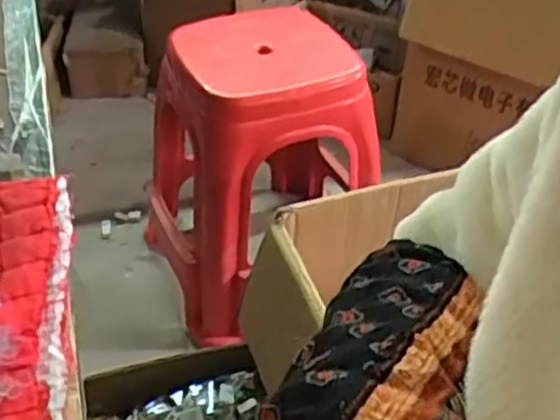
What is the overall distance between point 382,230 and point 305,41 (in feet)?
1.638

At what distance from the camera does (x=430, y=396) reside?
0.261 meters

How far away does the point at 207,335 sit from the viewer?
1378 mm

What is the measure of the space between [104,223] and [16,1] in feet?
2.776

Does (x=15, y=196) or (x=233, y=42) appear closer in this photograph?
(x=15, y=196)

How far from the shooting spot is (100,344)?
1.346m

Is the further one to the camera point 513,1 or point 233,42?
point 513,1

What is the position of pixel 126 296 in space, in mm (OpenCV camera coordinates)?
(-300, 169, 1454)

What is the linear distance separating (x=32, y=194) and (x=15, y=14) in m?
0.297

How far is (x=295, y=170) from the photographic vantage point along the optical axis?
5.507 ft

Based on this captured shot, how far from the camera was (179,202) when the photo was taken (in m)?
1.627

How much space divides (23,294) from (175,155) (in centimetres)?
107.5

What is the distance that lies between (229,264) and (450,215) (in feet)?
3.144

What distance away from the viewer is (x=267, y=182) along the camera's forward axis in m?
1.654

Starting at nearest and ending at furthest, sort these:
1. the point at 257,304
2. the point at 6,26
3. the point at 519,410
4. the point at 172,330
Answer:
the point at 519,410, the point at 6,26, the point at 257,304, the point at 172,330

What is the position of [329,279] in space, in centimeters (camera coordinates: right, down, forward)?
(5.9, 8.3, 89.7)

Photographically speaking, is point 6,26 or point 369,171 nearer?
point 6,26

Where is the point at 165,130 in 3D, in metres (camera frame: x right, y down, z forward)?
(-0.224, -0.154, 1.458)

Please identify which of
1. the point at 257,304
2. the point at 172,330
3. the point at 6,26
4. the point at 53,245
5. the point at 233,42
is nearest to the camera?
the point at 53,245

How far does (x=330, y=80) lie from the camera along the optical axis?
118.0cm

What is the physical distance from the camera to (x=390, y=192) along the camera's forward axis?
897 millimetres

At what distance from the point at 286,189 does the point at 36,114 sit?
1.106m

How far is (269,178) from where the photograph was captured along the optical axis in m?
1.646
